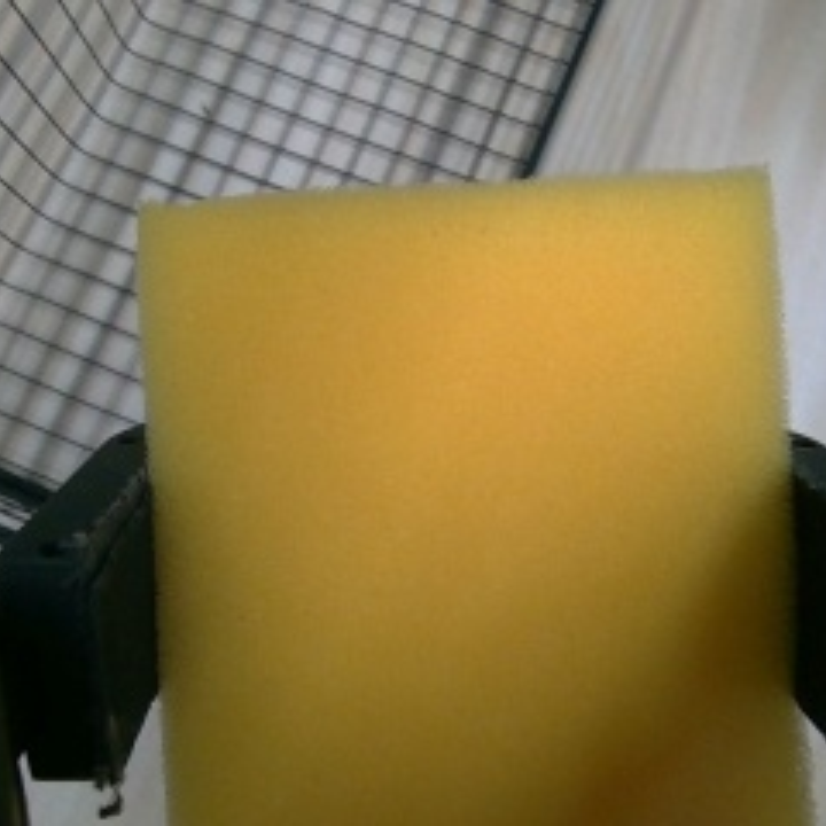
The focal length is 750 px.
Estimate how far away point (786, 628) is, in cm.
8.2
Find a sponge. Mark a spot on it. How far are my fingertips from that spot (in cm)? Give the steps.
Where the fingertips would meet: at (452, 463), depth: about 11.4 cm
Sponge: at (466, 373), depth: about 7.8 cm
Forward = object depth - fingertip depth = 7.8 - 11.4 = -3.6 cm
Right of the fingertips: about -0.2 cm
Down from the fingertips: about -1.2 cm
Distance = sqrt(forward^2 + right^2 + down^2) = sqrt((-3.6)^2 + (-0.2)^2 + (-1.2)^2) = 3.8 cm
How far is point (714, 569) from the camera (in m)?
0.080
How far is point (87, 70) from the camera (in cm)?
25.7
